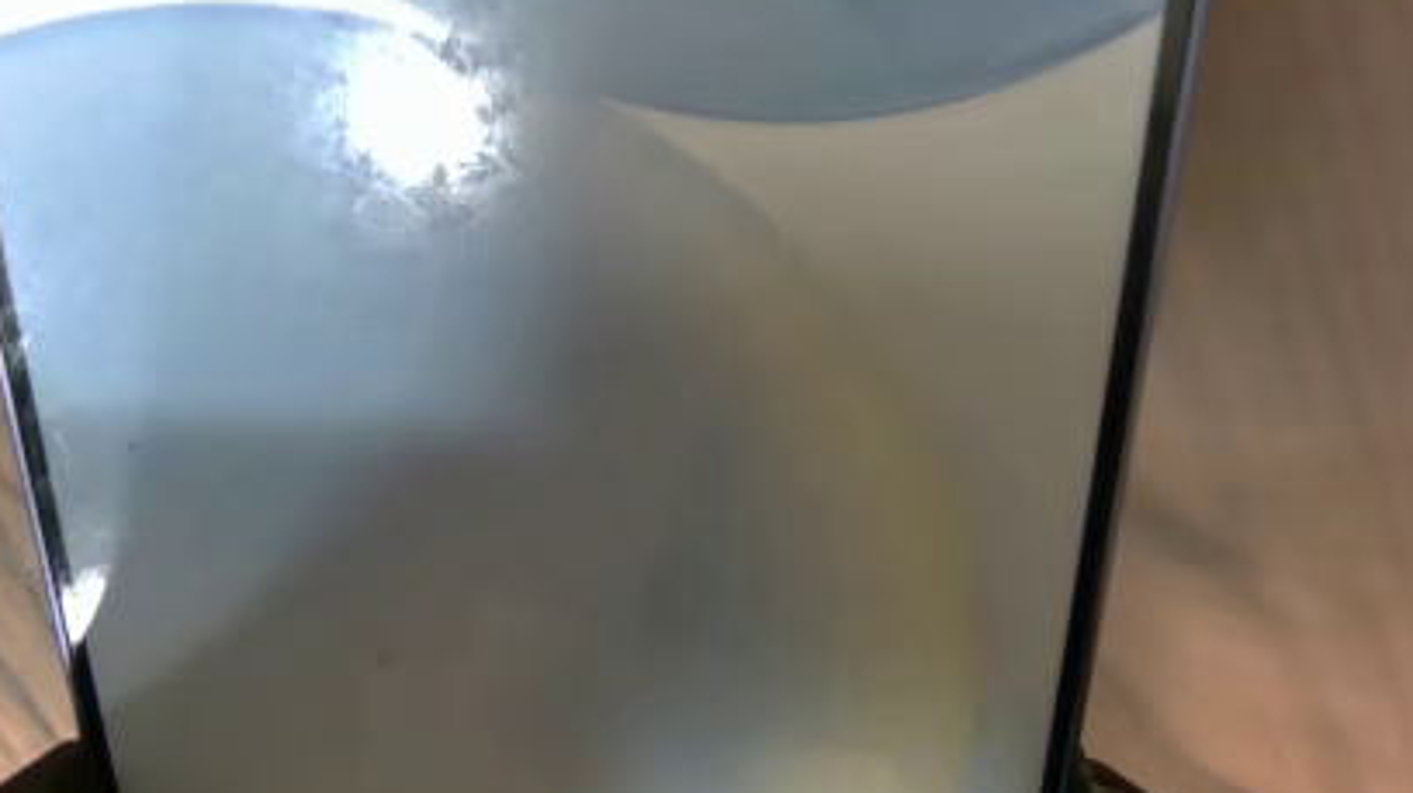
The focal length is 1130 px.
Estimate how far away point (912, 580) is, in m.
0.075
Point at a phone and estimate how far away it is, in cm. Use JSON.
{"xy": [566, 133], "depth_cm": 6.6}
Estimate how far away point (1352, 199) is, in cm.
10.6
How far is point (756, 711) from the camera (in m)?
0.079
